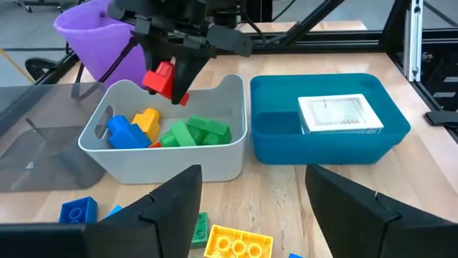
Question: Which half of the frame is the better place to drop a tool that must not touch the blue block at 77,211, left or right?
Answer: Right

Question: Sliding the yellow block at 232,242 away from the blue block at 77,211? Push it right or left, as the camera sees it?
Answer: Right

